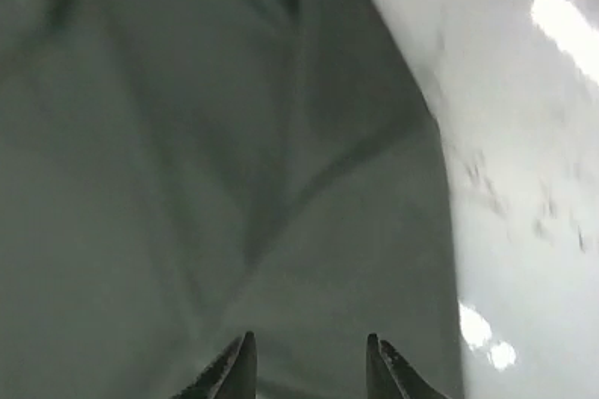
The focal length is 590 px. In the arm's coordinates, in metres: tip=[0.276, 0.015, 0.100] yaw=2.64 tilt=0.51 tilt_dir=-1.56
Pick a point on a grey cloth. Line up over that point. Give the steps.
Grey cloth: at (135, 130)
Spot straight below the gripper: (371, 231)
Error right in the picture ≈ -0.094 m
Error up in the picture ≈ 0.035 m
Picture right, in the arm's axes = (cos(yaw), sin(yaw)) = (cos(2.64), sin(2.64)) = (-0.877, 0.481)
Picture up, in the arm's axes = (-sin(yaw), cos(yaw)) = (-0.481, -0.877)
Move = error right × picture right + error up × picture up = -0.094 × (-0.877, 0.481) + 0.035 × (-0.481, -0.877) = (0.066, -0.076) m
Target = tip + move = (0.276, 0.015) + (0.066, -0.076) = (0.342, -0.061) m
Distance to move = √(0.066² + (-0.076)²) = 0.101 m
Already lined up (within 0.02 m)? 0.101 ≥ 0.02, so no
